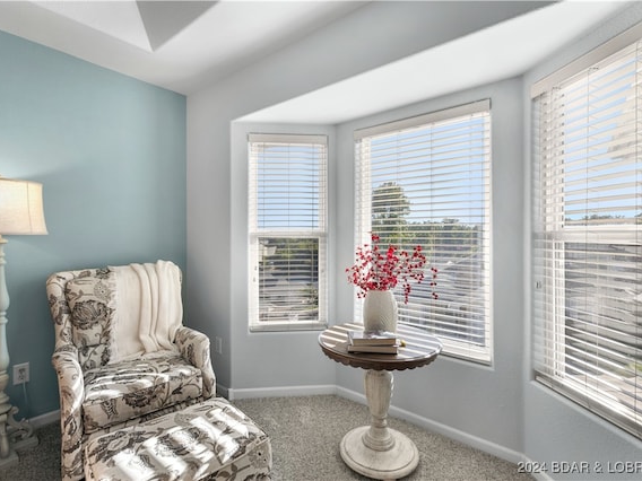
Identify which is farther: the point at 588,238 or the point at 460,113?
the point at 460,113

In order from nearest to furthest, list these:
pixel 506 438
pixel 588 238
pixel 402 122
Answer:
pixel 588 238 → pixel 506 438 → pixel 402 122

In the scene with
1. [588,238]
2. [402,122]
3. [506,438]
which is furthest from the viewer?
[402,122]

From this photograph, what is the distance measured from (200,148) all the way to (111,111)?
2.23 ft

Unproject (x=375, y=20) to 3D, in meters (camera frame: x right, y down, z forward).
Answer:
(0.30, -1.20, 1.82)

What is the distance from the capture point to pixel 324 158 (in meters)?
2.72

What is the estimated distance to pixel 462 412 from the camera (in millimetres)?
2055

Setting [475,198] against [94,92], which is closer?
[475,198]

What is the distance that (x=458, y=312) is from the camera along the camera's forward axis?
2.12 metres

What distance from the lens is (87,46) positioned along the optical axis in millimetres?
2202

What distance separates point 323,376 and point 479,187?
1821 millimetres

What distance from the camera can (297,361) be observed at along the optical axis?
266 cm

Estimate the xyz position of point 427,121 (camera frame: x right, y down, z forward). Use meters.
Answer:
(0.70, -0.78, 2.18)

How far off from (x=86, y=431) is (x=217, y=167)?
1908 mm

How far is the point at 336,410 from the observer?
7.89 ft

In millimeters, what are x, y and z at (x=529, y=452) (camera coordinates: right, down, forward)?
(1118, 1137, 1796)

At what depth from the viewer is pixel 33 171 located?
2.14 metres

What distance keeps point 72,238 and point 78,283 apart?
0.43 meters

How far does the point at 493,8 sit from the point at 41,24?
248 cm

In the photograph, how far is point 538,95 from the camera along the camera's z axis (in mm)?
1754

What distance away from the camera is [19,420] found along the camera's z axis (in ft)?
6.94

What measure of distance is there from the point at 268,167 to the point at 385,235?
109cm
